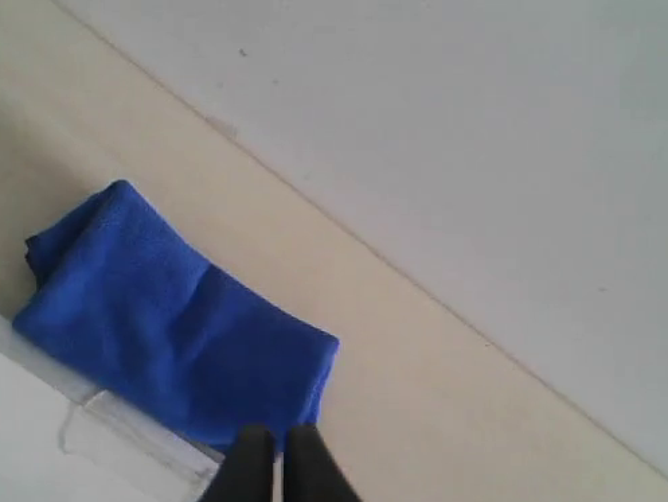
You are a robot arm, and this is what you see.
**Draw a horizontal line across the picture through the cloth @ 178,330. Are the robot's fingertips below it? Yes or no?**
yes

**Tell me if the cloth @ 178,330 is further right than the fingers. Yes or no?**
no

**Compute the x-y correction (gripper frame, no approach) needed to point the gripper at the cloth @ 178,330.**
left: 5.1cm; down: 5.6cm

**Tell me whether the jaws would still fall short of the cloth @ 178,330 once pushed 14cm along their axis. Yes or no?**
yes

